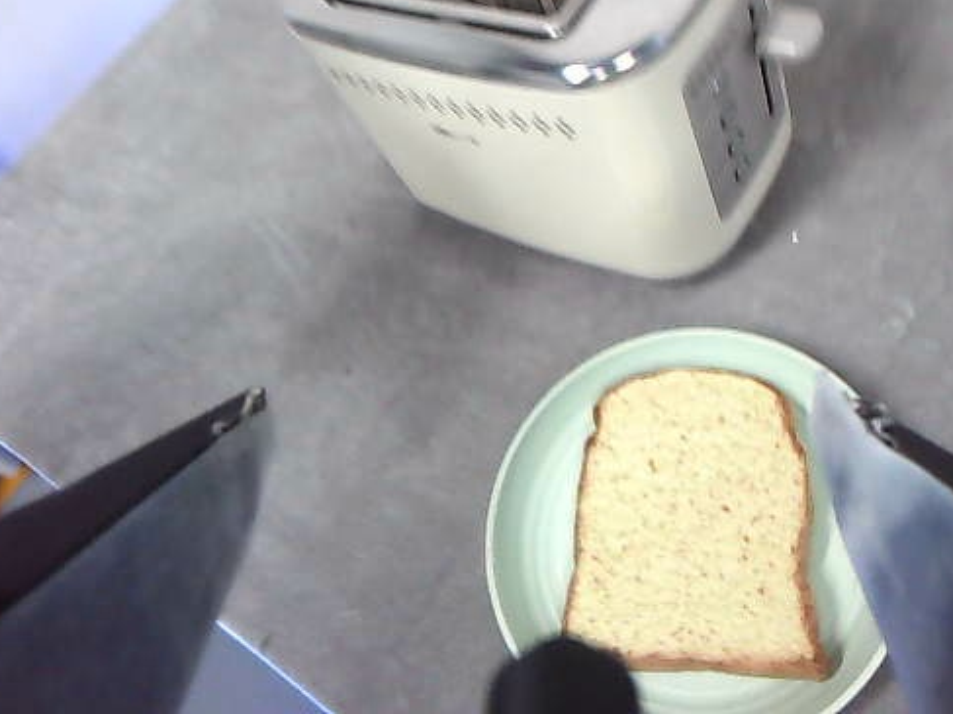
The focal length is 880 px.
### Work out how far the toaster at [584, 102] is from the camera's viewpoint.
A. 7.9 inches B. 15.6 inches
B

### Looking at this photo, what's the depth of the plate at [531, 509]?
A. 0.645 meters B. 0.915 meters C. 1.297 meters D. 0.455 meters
D

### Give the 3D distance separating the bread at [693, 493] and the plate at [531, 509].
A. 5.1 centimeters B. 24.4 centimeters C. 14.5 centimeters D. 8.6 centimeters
D

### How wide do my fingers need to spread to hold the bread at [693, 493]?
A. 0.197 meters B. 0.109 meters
B

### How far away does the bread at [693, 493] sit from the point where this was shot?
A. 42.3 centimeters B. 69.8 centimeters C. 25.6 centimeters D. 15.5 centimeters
A

